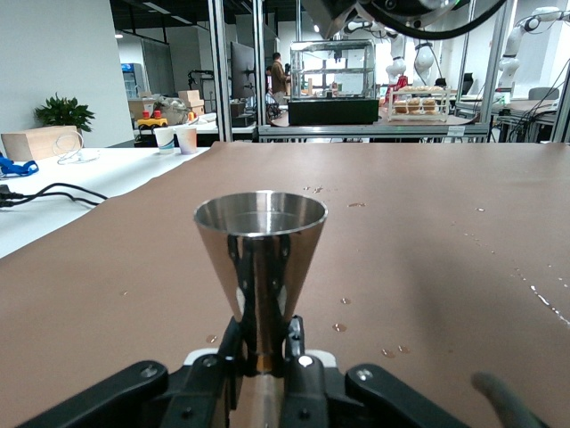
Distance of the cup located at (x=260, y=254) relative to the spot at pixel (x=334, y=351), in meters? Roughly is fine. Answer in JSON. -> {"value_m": 0.20}
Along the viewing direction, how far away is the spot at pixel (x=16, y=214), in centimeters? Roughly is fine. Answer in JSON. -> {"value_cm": 63}
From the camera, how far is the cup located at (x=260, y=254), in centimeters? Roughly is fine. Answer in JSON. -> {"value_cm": 10}
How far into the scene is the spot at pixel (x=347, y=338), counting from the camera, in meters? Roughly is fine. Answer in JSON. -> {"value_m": 0.29}
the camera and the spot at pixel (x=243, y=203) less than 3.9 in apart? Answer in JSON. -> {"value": false}
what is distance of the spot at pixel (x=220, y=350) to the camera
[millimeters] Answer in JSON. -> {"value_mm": 131}
